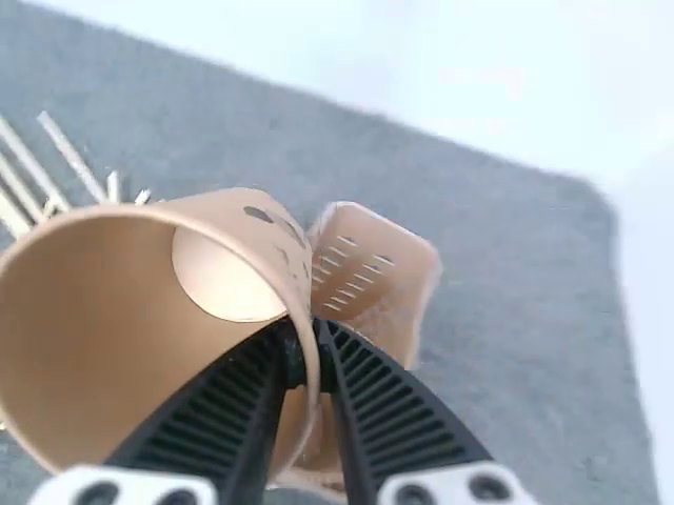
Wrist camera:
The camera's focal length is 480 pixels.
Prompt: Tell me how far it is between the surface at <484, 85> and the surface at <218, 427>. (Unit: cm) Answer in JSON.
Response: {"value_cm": 47.1}

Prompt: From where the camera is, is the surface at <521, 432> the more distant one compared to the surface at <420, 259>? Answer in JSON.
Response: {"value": true}

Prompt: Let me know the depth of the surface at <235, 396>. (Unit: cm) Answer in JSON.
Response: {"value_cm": 10.0}

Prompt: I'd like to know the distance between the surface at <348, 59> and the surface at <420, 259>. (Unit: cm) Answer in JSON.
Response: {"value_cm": 26.7}

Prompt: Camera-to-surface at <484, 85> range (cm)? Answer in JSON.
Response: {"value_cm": 48.3}

